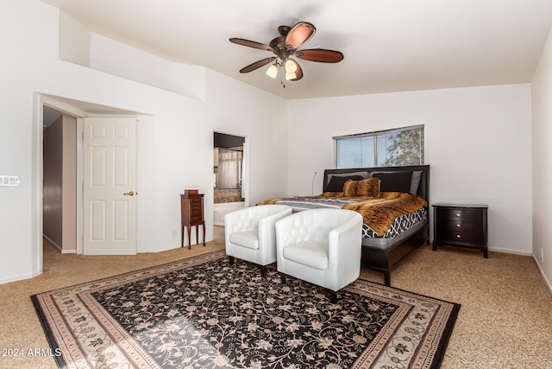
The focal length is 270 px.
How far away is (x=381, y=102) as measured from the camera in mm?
5043

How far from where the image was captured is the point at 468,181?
4.26 m

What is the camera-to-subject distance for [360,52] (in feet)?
11.2

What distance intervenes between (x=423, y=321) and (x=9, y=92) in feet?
14.6

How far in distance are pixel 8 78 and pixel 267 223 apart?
3.13 metres

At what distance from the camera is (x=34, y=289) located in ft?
8.61

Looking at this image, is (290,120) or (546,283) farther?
(290,120)

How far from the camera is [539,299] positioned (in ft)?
7.84

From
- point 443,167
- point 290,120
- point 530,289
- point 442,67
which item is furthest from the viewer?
point 290,120

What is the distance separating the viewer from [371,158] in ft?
17.4

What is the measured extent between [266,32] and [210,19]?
2.09ft

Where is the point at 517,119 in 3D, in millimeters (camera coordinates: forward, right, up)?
(3924, 3541, 950)

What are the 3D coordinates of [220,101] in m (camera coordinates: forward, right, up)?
(4.84, -1.01, 1.50)

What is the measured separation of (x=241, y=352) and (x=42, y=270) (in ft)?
9.60

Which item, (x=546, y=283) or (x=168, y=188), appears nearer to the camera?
(x=546, y=283)

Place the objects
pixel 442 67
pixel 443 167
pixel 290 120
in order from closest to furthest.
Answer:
1. pixel 442 67
2. pixel 443 167
3. pixel 290 120

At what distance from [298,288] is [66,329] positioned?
1.87 meters

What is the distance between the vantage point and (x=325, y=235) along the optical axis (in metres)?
2.87

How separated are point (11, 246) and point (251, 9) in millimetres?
3548

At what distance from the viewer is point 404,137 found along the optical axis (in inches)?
194

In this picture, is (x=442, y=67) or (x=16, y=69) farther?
(x=442, y=67)

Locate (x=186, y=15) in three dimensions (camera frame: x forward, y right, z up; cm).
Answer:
(292, -98, 184)

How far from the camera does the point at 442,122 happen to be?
175 inches
